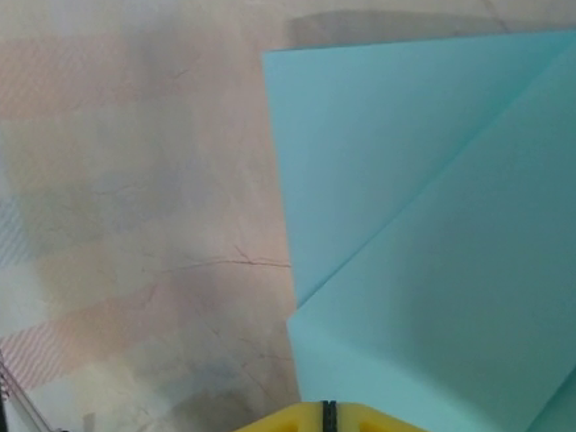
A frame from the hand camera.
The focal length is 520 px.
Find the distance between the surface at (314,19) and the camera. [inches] 3.9
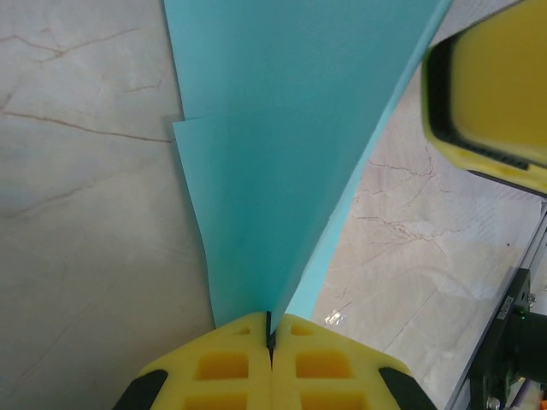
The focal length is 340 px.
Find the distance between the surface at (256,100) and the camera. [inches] 3.3
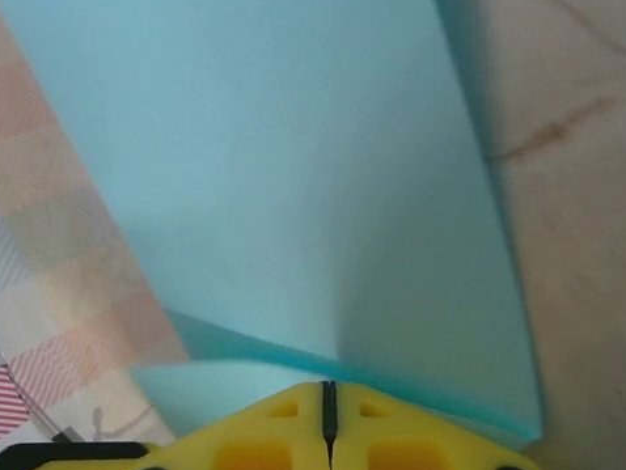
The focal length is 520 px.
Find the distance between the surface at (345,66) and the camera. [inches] 2.5
